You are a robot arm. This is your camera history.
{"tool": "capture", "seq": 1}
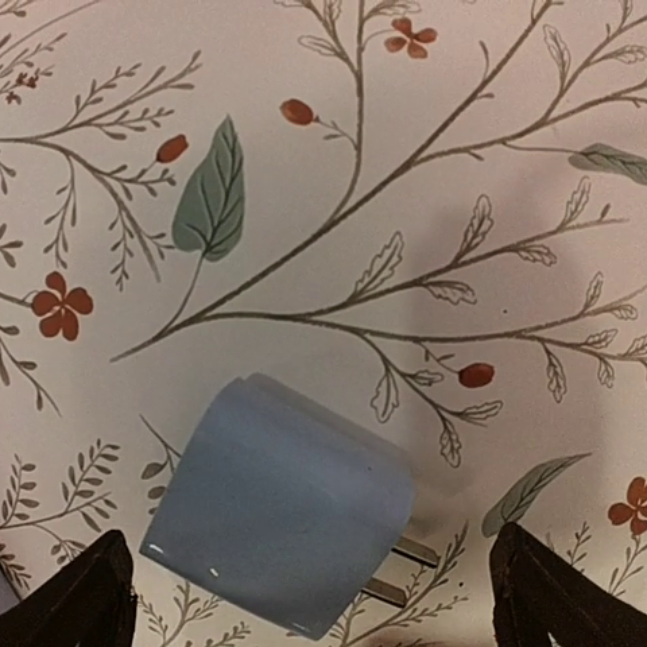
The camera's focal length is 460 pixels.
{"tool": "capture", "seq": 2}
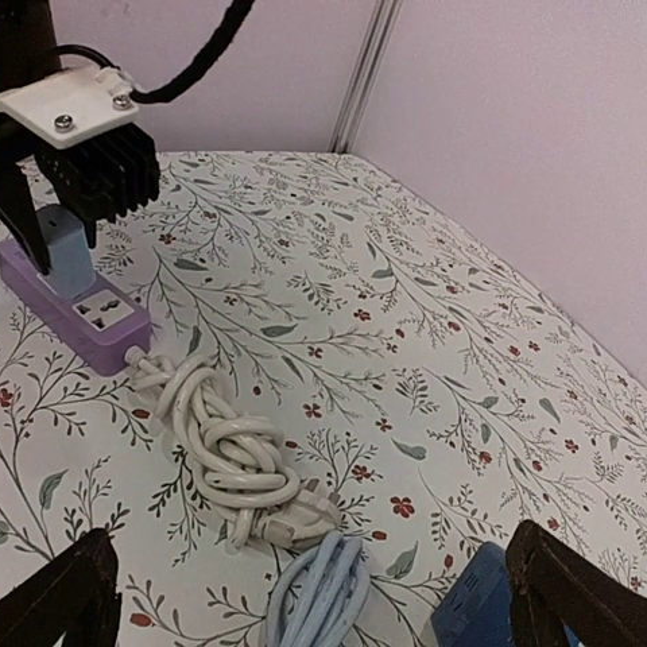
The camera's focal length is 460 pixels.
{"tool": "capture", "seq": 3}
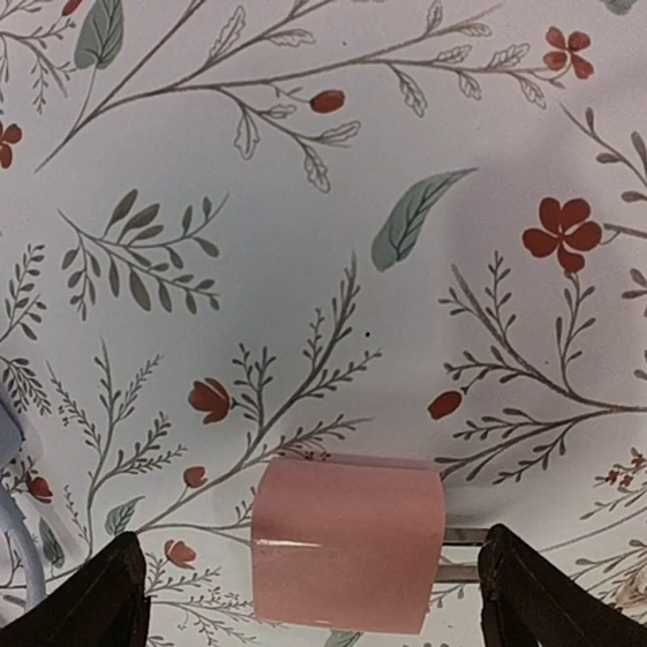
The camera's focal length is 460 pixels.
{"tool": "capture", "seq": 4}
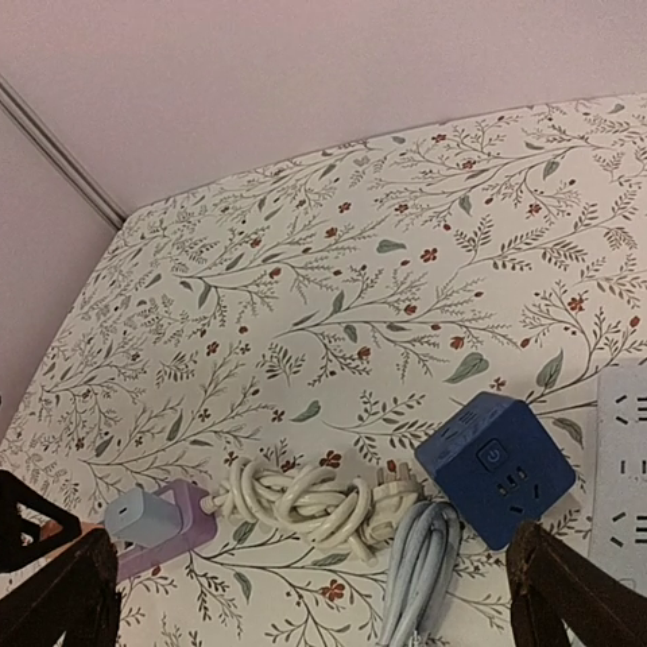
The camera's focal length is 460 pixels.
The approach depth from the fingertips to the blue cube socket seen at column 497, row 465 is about 8.9 cm.
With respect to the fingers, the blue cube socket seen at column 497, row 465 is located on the right.
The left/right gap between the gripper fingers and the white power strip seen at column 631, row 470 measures 17.5 cm right.
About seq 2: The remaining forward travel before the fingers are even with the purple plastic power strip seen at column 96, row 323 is 20.1 cm.
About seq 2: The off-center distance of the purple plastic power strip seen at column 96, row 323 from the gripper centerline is 14.3 cm left.
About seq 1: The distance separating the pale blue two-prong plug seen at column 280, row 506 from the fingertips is 2.4 cm.
